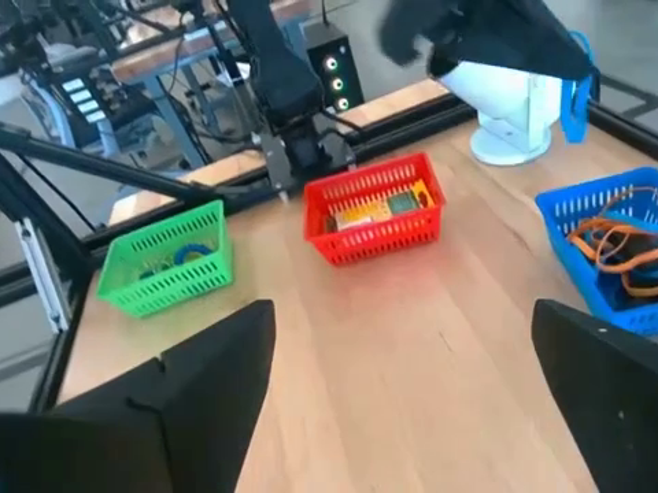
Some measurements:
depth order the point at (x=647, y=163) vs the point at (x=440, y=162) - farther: The point at (x=440, y=162)
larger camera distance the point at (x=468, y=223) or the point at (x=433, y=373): The point at (x=468, y=223)
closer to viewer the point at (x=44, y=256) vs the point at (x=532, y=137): The point at (x=532, y=137)
